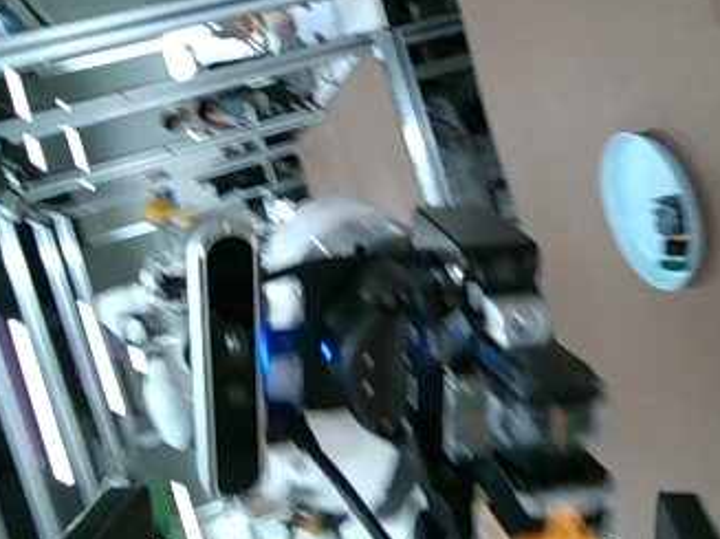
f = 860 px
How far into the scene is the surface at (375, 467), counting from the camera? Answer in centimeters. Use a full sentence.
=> The surface at (375, 467) lies at roughly 30.3 cm from the camera.
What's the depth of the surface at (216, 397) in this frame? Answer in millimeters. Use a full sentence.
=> The surface at (216, 397) sits 265 mm from the camera.
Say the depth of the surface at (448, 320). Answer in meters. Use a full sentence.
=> The surface at (448, 320) appears at a camera distance of 0.278 m.
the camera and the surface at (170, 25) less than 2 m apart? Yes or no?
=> Yes.
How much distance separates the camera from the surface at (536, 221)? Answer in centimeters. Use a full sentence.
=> From the lens, the surface at (536, 221) is about 138.3 cm away.
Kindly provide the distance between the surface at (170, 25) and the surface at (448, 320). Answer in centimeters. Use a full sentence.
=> The distance of the surface at (170, 25) from the surface at (448, 320) is about 121.3 cm.
